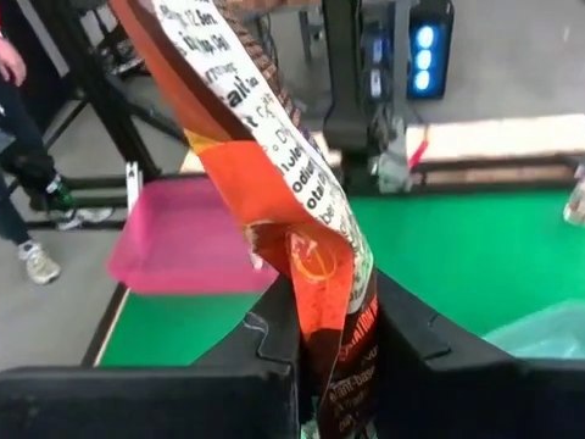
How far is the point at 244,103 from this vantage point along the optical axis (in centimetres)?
7.0

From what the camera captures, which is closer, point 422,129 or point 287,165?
point 287,165

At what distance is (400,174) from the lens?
0.646 metres

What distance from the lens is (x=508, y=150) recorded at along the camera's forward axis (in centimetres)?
67.1

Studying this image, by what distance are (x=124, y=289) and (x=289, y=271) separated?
60.6cm

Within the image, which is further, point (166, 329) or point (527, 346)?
point (166, 329)

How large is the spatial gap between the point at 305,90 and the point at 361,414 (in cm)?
220.3

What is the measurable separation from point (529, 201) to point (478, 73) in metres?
2.034

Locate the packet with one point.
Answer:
(332, 329)

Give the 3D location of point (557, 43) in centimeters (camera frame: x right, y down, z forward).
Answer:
(164.3, -109.1, 239.9)

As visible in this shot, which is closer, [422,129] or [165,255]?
[165,255]

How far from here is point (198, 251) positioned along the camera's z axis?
634 millimetres

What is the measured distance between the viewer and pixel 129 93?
57.9 centimetres

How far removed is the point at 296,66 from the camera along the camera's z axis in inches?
93.46

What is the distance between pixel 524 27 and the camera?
2.588 metres

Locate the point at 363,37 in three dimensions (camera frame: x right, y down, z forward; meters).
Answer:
(0.088, -0.225, 0.486)

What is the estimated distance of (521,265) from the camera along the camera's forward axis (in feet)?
1.758

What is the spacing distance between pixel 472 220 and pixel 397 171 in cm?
13.7
